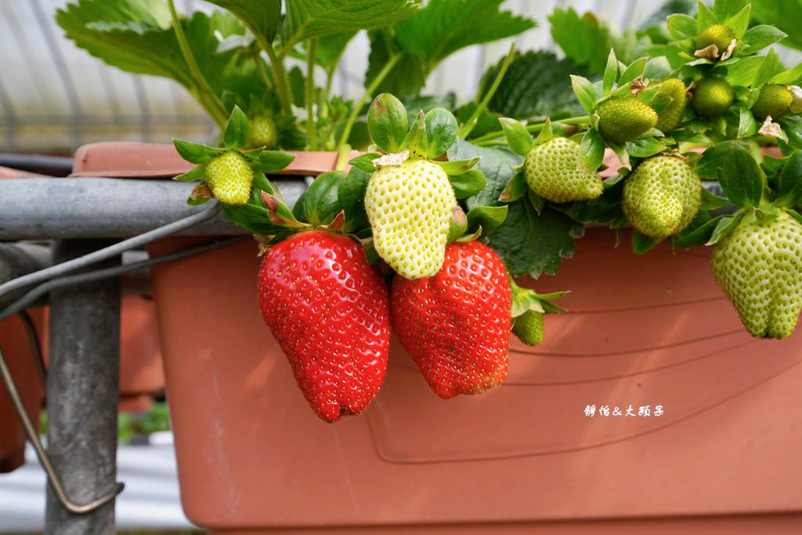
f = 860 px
please estimate depth for the surface at (349,442)
Report lengths in centimeters. Roughly is fine.
Answer:
30
Let me know the depth of the green unripe strawberry @ (410,215). Report lengths in centimeters. Roughly is fine.
Answer:
23
Compared to the red ripe strawberry @ (328,319), how much farther from the lens is the surface at (496,398)? Report lengths in centimeters. Roughly is fine.
Answer:
6
How far does the camera sit from the green leaf @ (532,86)? Report lengths in centimeters. Roughly is fine.
Answer:
37
What depth would a depth sensor at the camera report for the surface at (400,60)? Report lengths in centimeters. Roughly is fine.
Answer:
39
